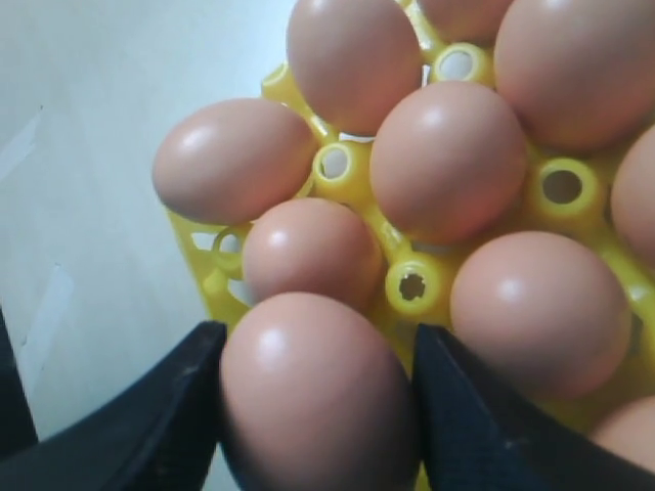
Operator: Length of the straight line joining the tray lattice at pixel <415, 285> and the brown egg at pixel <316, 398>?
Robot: 2.5 inches
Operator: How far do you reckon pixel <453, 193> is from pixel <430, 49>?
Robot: 2.4 inches
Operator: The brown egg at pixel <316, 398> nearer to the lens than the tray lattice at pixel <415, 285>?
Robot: Yep
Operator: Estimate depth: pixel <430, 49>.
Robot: 6.6 inches
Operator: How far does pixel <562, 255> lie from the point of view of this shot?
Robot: 4.4 inches
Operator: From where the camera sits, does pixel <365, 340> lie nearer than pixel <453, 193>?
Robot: Yep
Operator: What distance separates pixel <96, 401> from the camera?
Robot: 9.8 inches
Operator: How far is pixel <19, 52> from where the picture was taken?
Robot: 13.4 inches
